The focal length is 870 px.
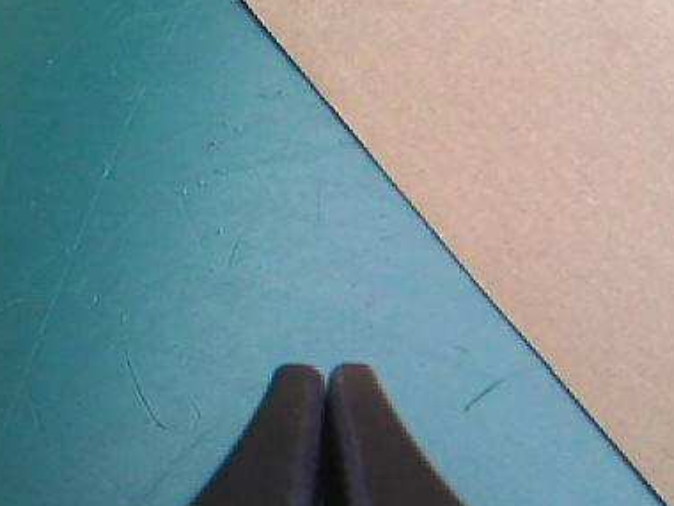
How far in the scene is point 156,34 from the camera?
0.775 feet

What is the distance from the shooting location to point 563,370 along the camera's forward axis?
217mm

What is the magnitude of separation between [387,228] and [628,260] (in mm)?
61

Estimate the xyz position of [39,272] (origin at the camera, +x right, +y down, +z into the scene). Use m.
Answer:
(-0.074, 0.005, 0.219)

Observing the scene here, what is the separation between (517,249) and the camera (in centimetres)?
22.4

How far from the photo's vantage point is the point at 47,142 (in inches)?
8.94

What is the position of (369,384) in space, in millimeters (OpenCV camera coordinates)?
(4, 17, 113)

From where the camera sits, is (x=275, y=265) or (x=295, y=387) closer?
(x=295, y=387)

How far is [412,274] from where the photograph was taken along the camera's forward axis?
222 millimetres

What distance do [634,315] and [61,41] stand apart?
16.6 cm

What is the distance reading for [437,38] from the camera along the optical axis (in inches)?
9.38

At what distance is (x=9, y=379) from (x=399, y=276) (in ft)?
0.322

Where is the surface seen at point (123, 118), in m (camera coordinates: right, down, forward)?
(-0.057, -0.036, 0.230)

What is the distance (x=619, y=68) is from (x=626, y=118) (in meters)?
0.015

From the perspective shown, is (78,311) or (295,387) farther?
(78,311)

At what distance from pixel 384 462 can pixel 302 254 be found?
0.131m

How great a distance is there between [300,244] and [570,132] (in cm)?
7.7

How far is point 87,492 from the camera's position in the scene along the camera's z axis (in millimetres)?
206

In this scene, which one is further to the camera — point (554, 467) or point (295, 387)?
point (554, 467)

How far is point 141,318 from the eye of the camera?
21.7 centimetres

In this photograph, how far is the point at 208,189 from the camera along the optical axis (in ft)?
0.740
